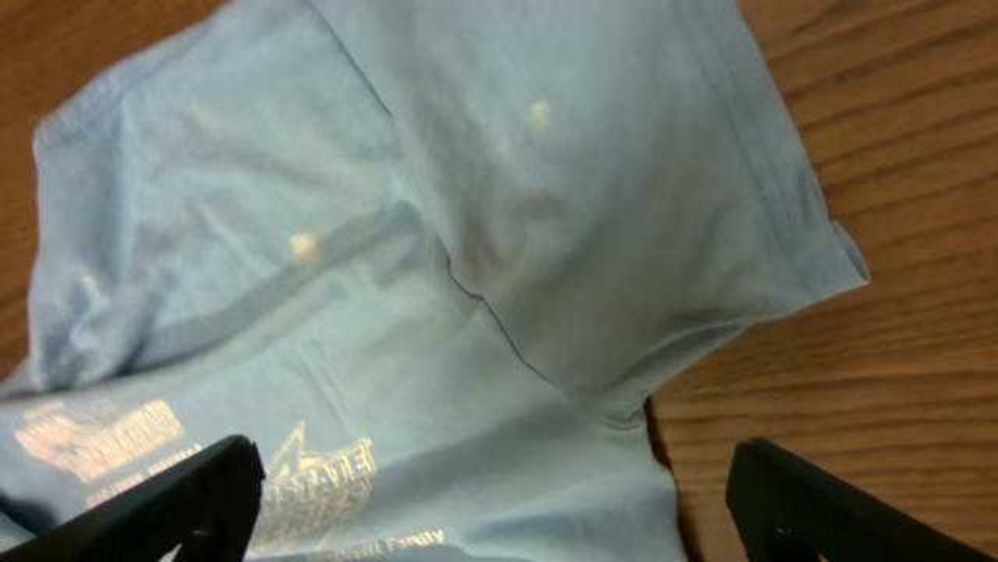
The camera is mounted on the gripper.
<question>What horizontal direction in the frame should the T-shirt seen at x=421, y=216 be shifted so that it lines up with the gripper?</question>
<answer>Right.</answer>
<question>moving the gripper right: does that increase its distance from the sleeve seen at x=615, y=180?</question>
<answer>No.</answer>
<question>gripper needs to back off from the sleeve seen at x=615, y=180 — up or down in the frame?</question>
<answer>Down.</answer>
